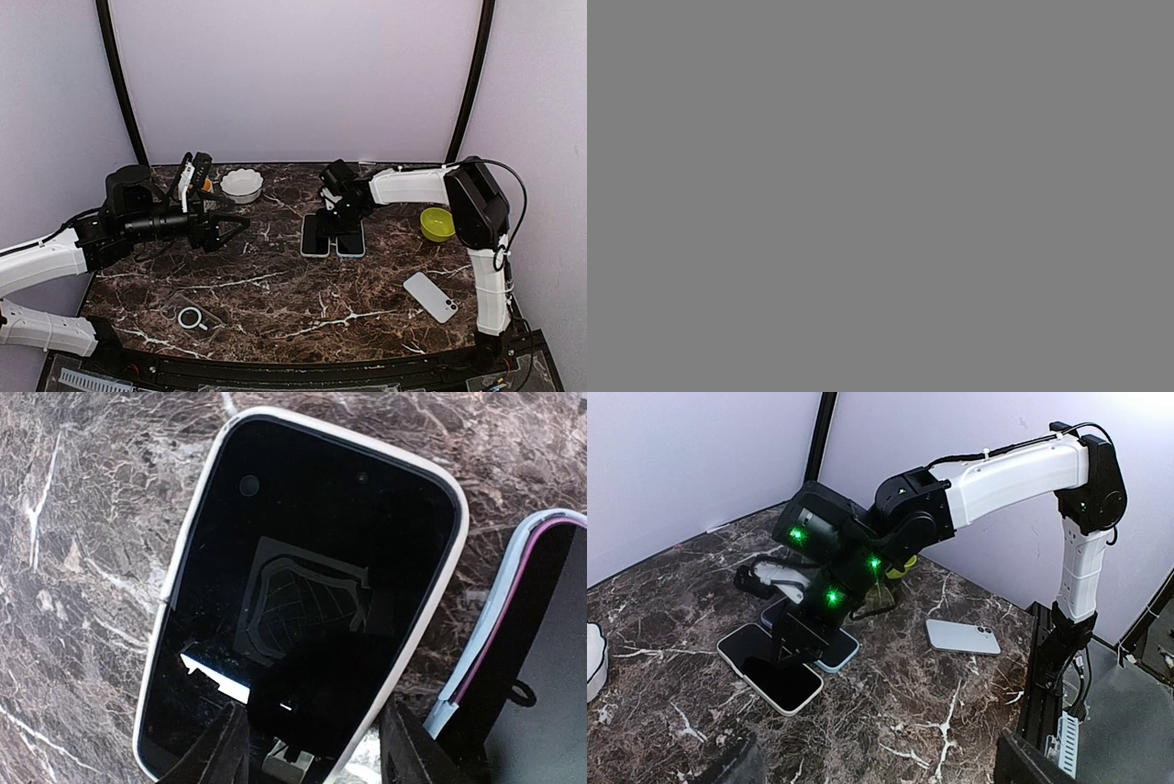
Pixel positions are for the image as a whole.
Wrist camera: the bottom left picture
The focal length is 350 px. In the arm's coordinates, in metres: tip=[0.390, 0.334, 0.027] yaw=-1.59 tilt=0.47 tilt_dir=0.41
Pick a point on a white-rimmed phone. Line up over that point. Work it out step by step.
White-rimmed phone: pixel (303, 592)
Going straight down, the gripper lands at: (316, 717)
Gap right in the image ≈ -0.004 m
Gap up in the image ≈ 0.038 m
Image right, in the arm's axes = (cos(yaw), sin(yaw)) = (cos(-1.59), sin(-1.59)) = (-0.019, -1.000)
Image up, in the arm's axes = (-sin(yaw), cos(yaw)) = (1.000, -0.019)
Move = gap right × image right + gap up × image up = -0.004 × (-0.019, -1.000) + 0.038 × (1.000, -0.019) = (0.038, 0.003) m
Target = tip + move = (0.390, 0.334) + (0.038, 0.003) = (0.428, 0.337) m
Length of the move = √(0.038² + 0.003²) = 0.038 m
Lined up before moving (within 0.02 m)? 0.038 ≥ 0.02, so no
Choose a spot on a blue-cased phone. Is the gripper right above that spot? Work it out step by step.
Blue-cased phone: pixel (565, 654)
Going straight down, the gripper lands at: (316, 717)
Gap right in the image ≈ 0.074 m
Gap up in the image ≈ 0.020 m
Image right, in the arm's axes = (cos(yaw), sin(yaw)) = (cos(-1.59), sin(-1.59)) = (-0.019, -1.000)
Image up, in the arm's axes = (-sin(yaw), cos(yaw)) = (1.000, -0.019)
Move = gap right × image right + gap up × image up = 0.074 × (-0.019, -1.000) + 0.020 × (1.000, -0.019) = (0.019, -0.074) m
Target = tip + move = (0.390, 0.334) + (0.019, -0.074) = (0.409, 0.260) m
Length of the move = √(0.019² + (-0.074)²) = 0.076 m
Lined up (within 0.02 m)? 0.076 ≥ 0.02, so no
